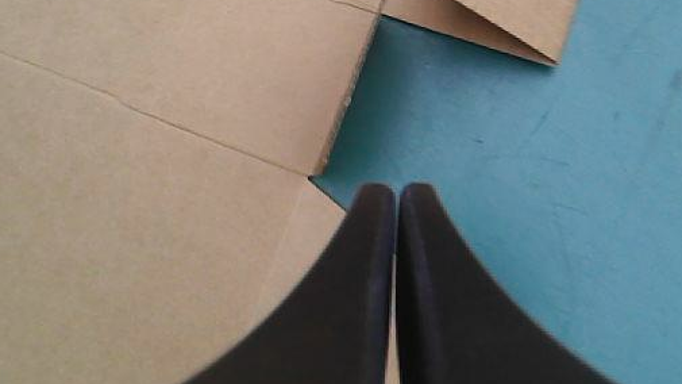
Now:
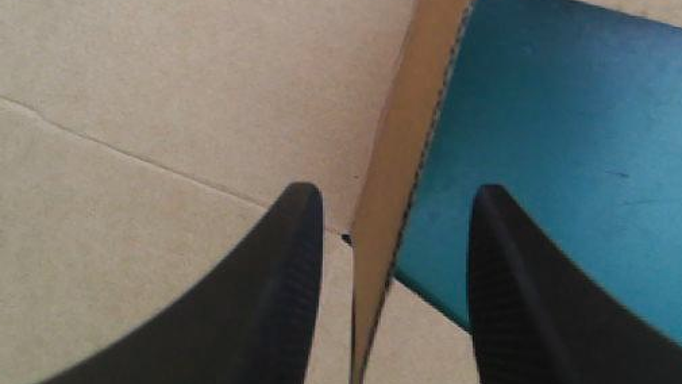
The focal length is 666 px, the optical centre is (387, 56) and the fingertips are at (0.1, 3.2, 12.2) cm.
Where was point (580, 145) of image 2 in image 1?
[454, 124]
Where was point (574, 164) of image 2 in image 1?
[452, 135]
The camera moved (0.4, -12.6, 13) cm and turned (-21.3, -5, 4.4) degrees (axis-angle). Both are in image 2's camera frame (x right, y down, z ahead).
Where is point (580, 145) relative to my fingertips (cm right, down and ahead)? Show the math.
Same point in image 1: (454, 124)
Lens distortion: small
Without the rotation = (454, 124) rotated by (21.3, 5, -4.4) degrees = (513, -137)
Shift in y = -137 - 145 = -282 px
Pixels from centre = -137 - 56 = -193 px
Depth = (focal length * move down - pixels from centre * move ahead) / shift = (666 * (-12.6) - (-193) * 13) / (-282) = (-8391.6 - (-2509)) / (-282) = -5882.6 / (-282) = 20.9 cm
Right of the camera = (x - centre x) * depth / focal length = (580 - 387) * 20.9 / 666 = 6.1 cm
Down from the camera = (y - centre y) * depth / focal length = (145 - 56) * 20.9 / 666 = 2.8 cm
From the fingertips = (right, down, depth) - fingertips = (6.1, 2.8, 20.9) - (0.1, 3.2, 12.2) = (6.0, -0.4, 8.7) cm
If I closed now, would that point be between the fingertips? no
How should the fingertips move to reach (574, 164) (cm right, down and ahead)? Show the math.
Same point in image 1: (452, 135)
Lens distortion: small
Without the rotation = (452, 135) rotated by (21.3, 5, -4.4) degrees = (511, -125)
Shift in y = -125 - 164 = -289 px
Pixels from centre = -125 - 56 = -181 px
Depth = (focal length * move down - pixels from centre * move ahead) / shift = (666 * (-12.6) - (-181) * 13) / (-289) = (-8391.6 - (-2353)) / (-289) = -6038.6 / (-289) = 20.9 cm
Right of the camera = (x - centre x) * depth / focal length = (574 - 387) * 20.9 / 666 = 5.9 cm
Down from the camera = (y - centre y) * depth / focal length = (164 - 56) * 20.9 / 666 = 3.4 cm
From the fingertips = (right, down, depth) - fingertips = (5.9, 3.4, 20.9) - (0.1, 3.2, 12.2) = (5.8, 0.2, 8.7) cm
If I closed now, would that point be between the fingertips? no
